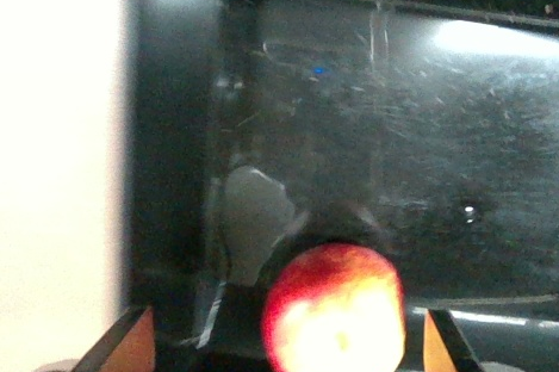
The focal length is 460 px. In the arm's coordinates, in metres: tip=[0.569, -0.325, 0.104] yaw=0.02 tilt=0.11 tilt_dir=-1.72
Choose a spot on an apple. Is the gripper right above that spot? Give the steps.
Apple: pixel (334, 311)
Spot straight below the gripper: (304, 229)
Gap right in the image ≈ 0.017 m
Gap up in the image ≈ -0.016 m
Image right, in the arm's axes = (cos(yaw), sin(yaw)) = (cos(0.02), sin(0.02)) = (1.000, 0.020)
Image up, in the arm's axes = (-sin(yaw), cos(yaw)) = (-0.020, 1.000)
Move = gap right × image right + gap up × image up = 0.017 × (1.000, 0.020) + (-0.016) × (-0.020, 1.000) = (0.017, -0.016) m
Target = tip + move = (0.569, -0.325) + (0.017, -0.016) = (0.586, -0.341) m
Length of the move = √(0.017² + (-0.016)²) = 0.023 m
Lined up (within 0.02 m)? 0.023 ≥ 0.02, so no
